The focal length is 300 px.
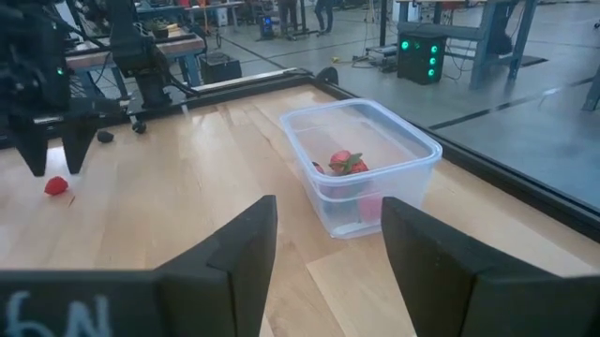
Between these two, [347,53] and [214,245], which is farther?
[347,53]

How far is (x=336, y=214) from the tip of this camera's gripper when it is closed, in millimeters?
173

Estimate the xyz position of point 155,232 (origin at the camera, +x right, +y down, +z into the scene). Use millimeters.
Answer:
(-160, 72, 336)

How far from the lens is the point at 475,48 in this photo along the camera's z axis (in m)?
3.204

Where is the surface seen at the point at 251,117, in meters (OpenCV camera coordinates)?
(-0.096, -0.100, 0.614)

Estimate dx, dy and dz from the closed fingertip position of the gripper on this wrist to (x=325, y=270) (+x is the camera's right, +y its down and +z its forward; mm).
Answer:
(13, 75, 168)

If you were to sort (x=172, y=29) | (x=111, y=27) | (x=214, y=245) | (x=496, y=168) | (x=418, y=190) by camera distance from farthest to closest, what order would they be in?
(x=172, y=29)
(x=111, y=27)
(x=496, y=168)
(x=418, y=190)
(x=214, y=245)

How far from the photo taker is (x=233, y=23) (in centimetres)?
480.8

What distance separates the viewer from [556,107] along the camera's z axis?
2.646 meters

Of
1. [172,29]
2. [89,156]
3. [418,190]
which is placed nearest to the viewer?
[418,190]

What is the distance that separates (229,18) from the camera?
474.8cm

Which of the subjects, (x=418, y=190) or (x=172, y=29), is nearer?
(x=418, y=190)

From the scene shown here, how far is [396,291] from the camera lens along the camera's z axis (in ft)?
0.833

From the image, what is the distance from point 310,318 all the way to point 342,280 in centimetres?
4.5

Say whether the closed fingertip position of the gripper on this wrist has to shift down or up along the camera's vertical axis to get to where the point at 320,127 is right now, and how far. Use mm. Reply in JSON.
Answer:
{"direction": "up", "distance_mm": 69}

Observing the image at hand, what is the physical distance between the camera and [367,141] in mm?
401

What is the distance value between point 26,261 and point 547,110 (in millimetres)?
3387

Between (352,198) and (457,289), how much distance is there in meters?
0.203

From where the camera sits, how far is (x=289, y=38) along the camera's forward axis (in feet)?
16.322

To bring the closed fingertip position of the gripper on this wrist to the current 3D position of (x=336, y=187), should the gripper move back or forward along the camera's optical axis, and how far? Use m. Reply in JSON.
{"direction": "forward", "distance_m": 0.148}

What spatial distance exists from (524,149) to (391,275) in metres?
2.386

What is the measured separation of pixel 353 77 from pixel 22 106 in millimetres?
3865

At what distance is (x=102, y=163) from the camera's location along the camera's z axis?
1.631 ft

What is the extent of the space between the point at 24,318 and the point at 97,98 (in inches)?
17.04

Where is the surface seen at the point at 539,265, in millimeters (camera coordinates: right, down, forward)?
(210, 86, 265)

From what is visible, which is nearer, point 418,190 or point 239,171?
point 418,190

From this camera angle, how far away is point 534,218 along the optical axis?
0.314 metres
